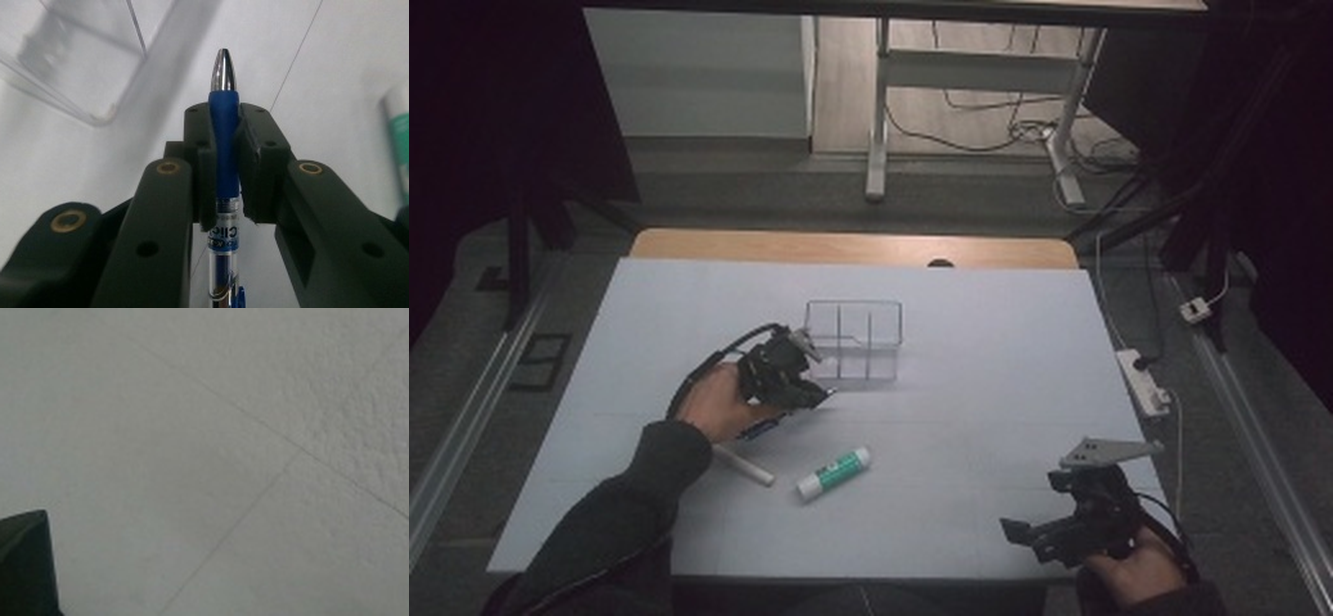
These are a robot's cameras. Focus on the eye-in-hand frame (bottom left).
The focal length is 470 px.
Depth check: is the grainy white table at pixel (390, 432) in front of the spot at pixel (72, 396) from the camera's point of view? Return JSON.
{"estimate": true}
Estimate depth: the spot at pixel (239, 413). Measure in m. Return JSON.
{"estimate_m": 0.202}
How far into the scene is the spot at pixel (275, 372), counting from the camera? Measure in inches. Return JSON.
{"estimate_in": 8.1}
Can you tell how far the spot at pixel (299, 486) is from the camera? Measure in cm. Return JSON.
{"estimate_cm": 17.9}
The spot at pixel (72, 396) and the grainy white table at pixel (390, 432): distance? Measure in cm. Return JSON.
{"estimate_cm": 14.7}
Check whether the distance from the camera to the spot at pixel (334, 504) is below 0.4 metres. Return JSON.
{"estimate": true}
